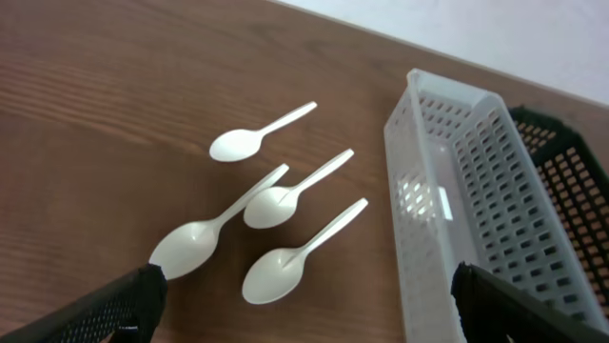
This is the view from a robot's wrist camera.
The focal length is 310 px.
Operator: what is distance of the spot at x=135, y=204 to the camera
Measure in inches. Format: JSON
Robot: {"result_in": 11}
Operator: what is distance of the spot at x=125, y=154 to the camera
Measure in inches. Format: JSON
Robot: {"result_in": 11}
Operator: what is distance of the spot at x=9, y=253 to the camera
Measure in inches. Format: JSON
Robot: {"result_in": 9}
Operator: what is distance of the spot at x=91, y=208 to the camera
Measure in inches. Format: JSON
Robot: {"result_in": 10}
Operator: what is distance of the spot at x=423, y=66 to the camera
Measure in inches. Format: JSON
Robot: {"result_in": 21}
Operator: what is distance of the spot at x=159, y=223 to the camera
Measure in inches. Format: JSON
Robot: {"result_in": 10}
